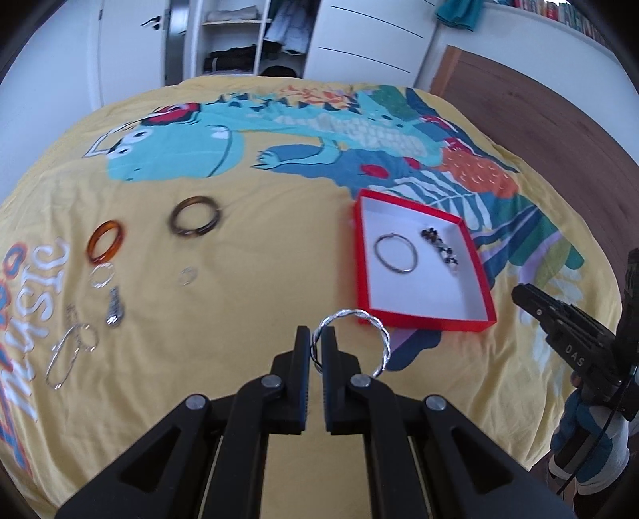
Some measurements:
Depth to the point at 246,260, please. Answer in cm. 29.3 cm or so.
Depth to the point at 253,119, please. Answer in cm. 53.7 cm or so.
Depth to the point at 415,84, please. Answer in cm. 123.5 cm or so.
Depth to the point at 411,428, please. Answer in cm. 6.1 cm or so.
